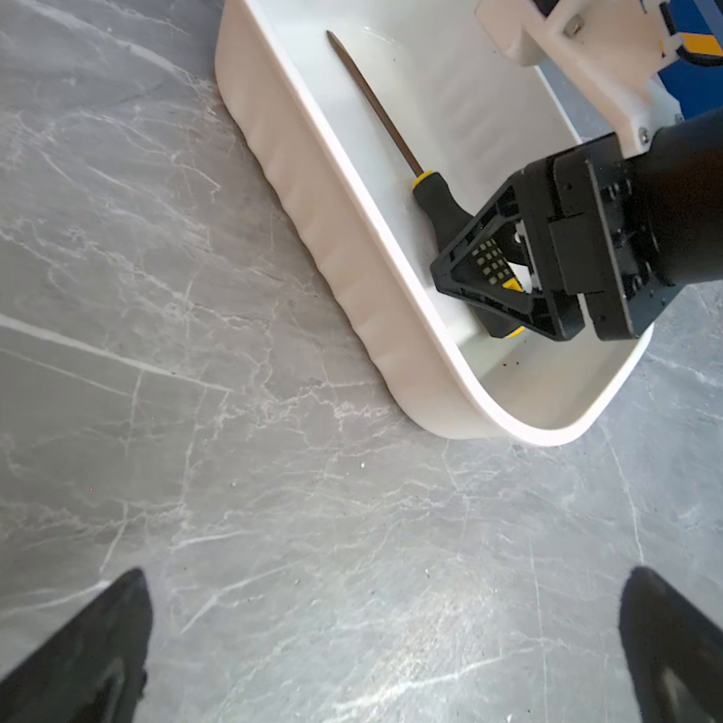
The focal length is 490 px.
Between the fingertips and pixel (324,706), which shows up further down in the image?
pixel (324,706)

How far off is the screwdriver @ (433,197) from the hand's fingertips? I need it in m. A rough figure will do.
0.21 m

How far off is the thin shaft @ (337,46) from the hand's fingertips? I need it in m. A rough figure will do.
0.28 m

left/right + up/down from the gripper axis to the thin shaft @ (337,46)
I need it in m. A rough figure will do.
0.03 m left, 0.09 m up

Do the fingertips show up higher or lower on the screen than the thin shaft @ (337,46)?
lower

